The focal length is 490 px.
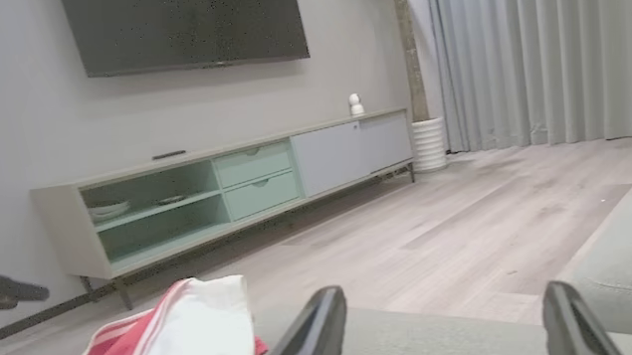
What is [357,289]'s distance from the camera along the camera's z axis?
1642 millimetres

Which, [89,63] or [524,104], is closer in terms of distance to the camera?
[89,63]

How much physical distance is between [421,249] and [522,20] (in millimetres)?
2579

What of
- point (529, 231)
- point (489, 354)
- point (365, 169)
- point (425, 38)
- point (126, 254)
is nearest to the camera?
point (489, 354)

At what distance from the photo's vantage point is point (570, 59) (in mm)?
3471

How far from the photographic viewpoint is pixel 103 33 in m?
2.369

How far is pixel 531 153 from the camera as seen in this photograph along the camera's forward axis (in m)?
3.443

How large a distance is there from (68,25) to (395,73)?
86.19 inches

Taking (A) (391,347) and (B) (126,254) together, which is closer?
(A) (391,347)

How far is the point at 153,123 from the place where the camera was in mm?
2555

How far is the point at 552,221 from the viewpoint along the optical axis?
1.826m

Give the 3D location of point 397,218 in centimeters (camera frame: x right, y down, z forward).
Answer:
(40.4, 20.0, 247.6)

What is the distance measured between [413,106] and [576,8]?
1.354 m

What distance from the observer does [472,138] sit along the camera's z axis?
4193 mm

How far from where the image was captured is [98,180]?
206.3cm

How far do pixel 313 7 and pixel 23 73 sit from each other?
1659 millimetres

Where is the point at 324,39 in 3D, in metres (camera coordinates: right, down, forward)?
(0.076, -0.862, 3.355)

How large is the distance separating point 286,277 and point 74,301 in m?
0.929

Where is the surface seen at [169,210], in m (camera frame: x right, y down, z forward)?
(-0.605, 0.151, 2.296)

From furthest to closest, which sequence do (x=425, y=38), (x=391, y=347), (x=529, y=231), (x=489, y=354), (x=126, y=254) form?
(x=425, y=38) > (x=126, y=254) > (x=529, y=231) > (x=391, y=347) > (x=489, y=354)

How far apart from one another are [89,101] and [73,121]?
110 millimetres

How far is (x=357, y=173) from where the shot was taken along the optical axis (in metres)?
2.958

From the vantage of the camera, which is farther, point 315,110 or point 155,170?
point 315,110
